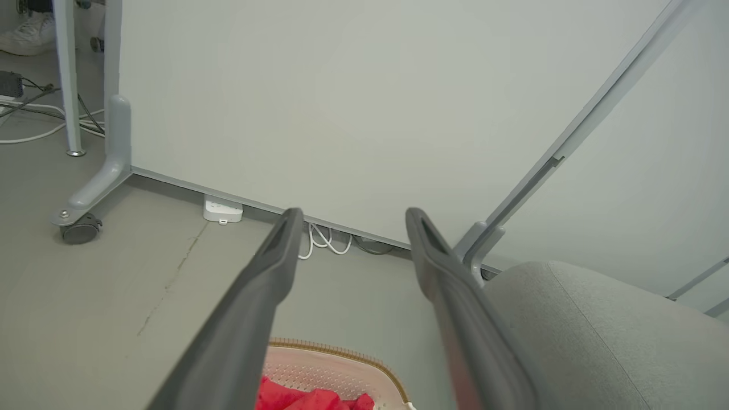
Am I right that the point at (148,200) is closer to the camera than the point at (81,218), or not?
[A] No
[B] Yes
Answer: [A] No
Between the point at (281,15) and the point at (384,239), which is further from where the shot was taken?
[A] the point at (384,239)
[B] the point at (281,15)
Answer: [A] the point at (384,239)
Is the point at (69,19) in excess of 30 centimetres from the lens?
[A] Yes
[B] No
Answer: [A] Yes
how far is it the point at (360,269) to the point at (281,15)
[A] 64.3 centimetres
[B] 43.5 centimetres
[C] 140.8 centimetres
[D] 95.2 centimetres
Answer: [A] 64.3 centimetres
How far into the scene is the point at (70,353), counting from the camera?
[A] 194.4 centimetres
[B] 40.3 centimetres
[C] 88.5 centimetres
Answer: [B] 40.3 centimetres
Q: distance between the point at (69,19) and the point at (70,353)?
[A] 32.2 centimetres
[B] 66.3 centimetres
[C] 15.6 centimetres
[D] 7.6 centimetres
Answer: [B] 66.3 centimetres
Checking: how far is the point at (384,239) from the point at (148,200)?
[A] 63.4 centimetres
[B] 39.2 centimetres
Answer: [A] 63.4 centimetres
